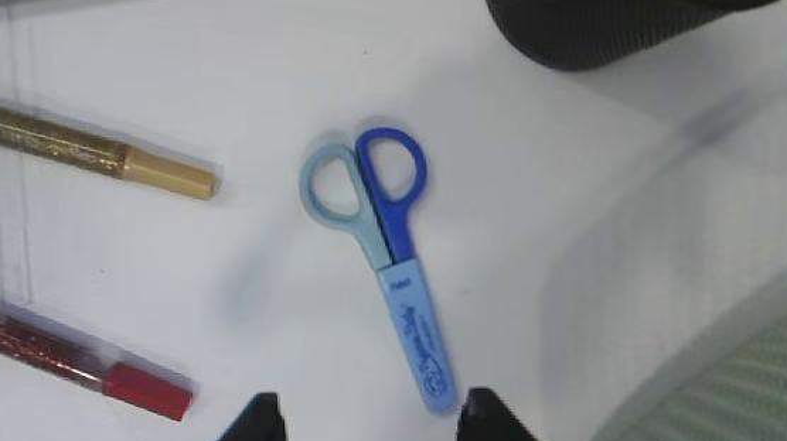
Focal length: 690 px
Do you know how far the fingertips are from the scissors?
(A) 41 mm (B) 66 mm (C) 170 mm (D) 106 mm
(C)
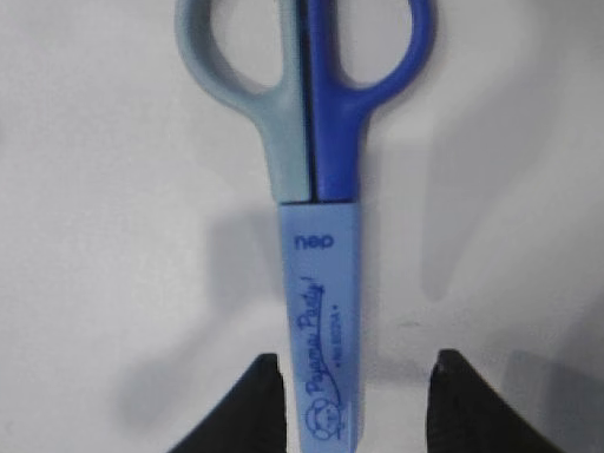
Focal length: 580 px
Do you know how far the fingertips are from the blue sheath at (319, 232)?
(A) 7 mm (B) 15 mm (C) 32 mm
(C)
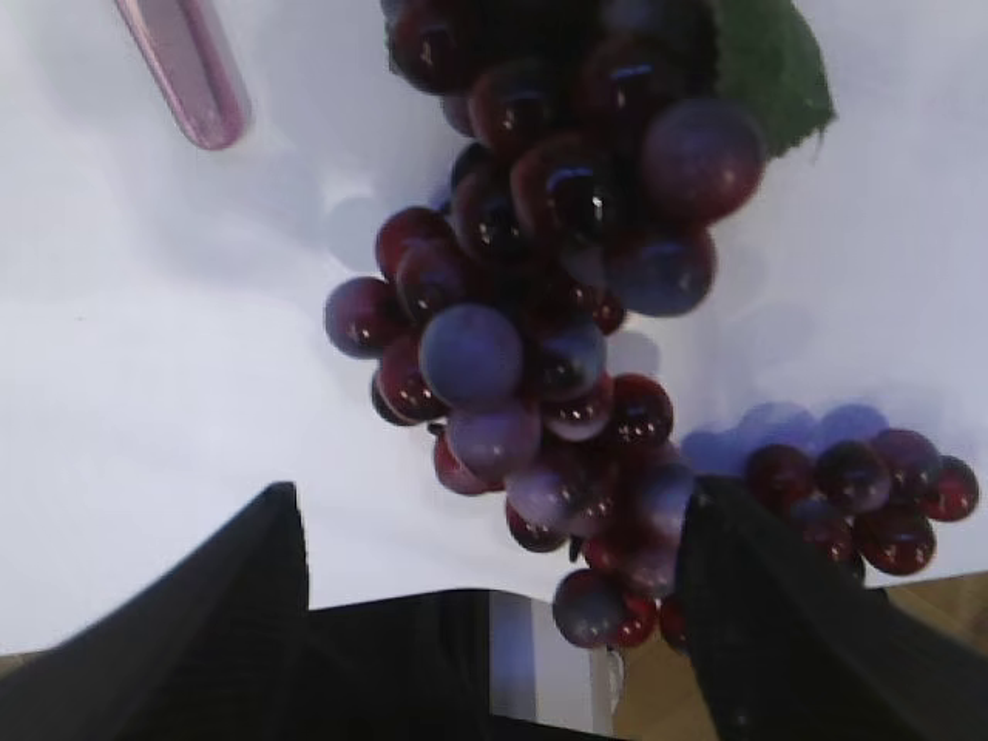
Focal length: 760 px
Do you know how far the fingertips are from the green leaf?
(A) 150 mm (B) 276 mm (C) 508 mm (D) 82 mm
(D)
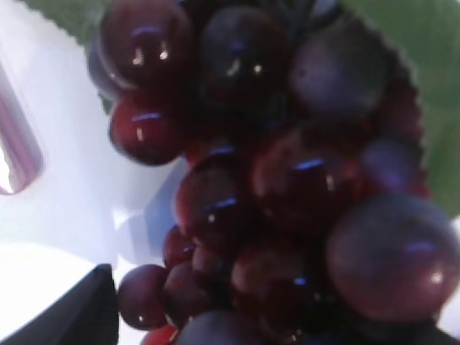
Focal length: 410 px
Do you know how far the fingertips are from the green leaf at (79, 17)?
(A) 77 mm (B) 151 mm (C) 39 mm
(A)
